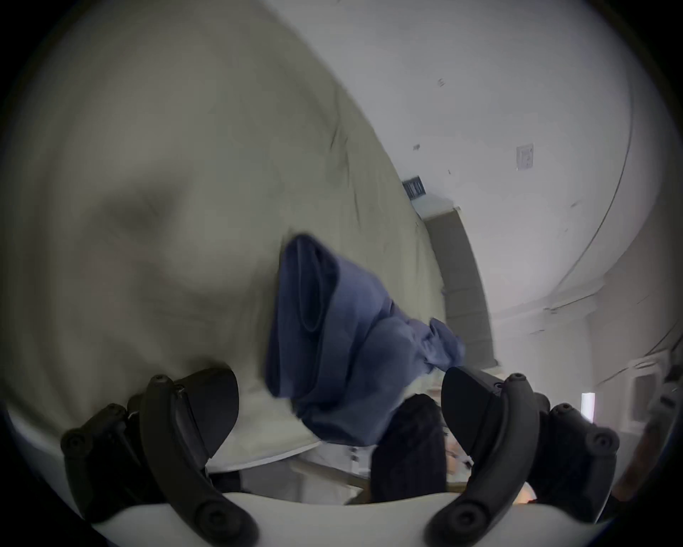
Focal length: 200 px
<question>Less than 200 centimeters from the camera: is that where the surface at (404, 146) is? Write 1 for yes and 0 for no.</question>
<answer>1</answer>
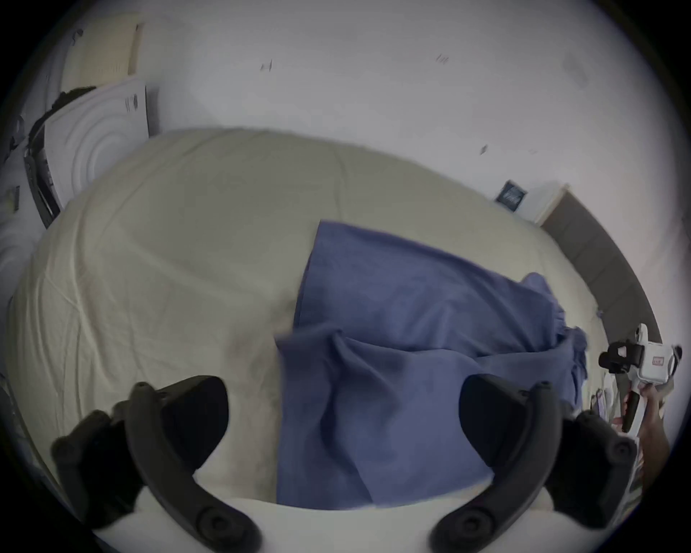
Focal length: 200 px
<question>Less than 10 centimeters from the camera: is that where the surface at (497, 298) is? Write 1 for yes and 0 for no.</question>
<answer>0</answer>
